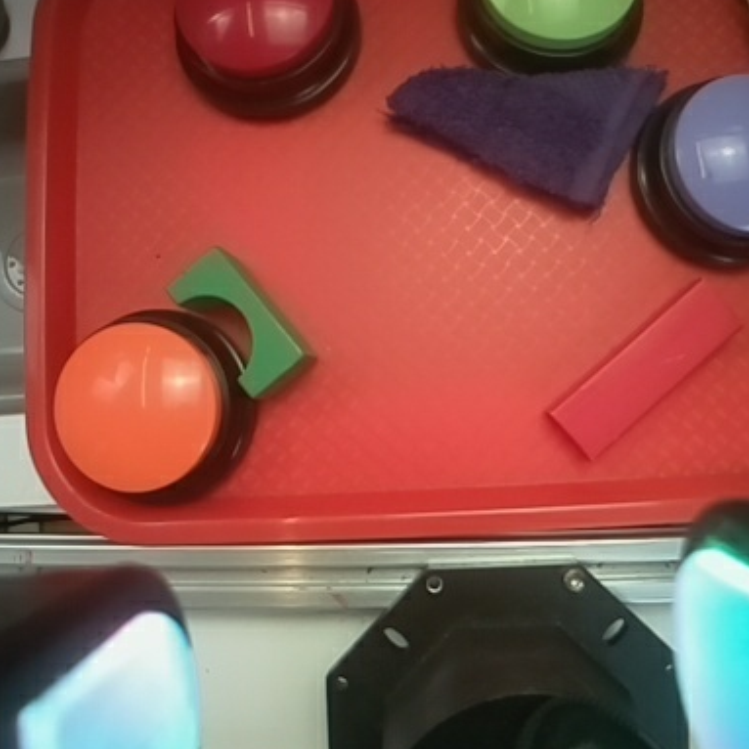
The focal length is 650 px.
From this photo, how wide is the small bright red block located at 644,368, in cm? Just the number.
3.0
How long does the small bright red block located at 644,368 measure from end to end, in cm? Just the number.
9.4
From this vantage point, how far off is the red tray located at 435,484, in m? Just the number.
0.298
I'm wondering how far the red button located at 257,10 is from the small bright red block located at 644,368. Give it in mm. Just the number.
236
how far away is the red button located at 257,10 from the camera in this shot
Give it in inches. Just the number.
10.9
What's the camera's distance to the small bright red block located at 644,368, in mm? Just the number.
294
